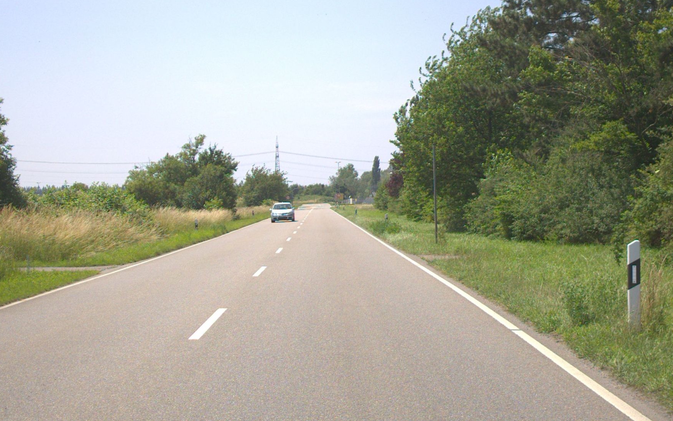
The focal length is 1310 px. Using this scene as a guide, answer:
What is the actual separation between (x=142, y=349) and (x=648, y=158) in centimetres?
2653

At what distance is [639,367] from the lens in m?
10.9

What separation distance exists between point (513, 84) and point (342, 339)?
40.2 m

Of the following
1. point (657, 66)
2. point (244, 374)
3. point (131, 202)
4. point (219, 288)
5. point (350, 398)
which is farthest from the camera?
point (131, 202)

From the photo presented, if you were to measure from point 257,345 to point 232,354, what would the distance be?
2.87 feet

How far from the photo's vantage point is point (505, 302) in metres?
18.9

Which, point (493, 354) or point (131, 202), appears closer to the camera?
point (493, 354)

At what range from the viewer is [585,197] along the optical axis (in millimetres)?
39661

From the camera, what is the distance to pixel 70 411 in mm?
9399

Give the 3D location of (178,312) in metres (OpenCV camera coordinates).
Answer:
(-2.13, 1.37, 17.76)

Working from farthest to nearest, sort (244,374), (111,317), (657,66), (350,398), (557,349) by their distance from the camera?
(657,66), (111,317), (557,349), (244,374), (350,398)

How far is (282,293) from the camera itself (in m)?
21.0

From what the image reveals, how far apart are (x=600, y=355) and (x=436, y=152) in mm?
51160

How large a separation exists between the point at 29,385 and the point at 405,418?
3471 millimetres

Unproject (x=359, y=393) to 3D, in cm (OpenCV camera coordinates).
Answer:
(18, 142, 1031)

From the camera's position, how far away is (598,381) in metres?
11.0

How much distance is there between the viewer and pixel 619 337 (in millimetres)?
13047

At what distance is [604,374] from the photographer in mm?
11349

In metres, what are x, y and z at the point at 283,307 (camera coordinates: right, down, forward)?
(-0.74, 1.34, 18.35)

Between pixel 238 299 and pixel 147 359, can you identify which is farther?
pixel 238 299

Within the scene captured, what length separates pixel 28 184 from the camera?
1979 inches

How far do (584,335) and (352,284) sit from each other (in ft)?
32.1

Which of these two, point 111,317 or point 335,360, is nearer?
point 335,360
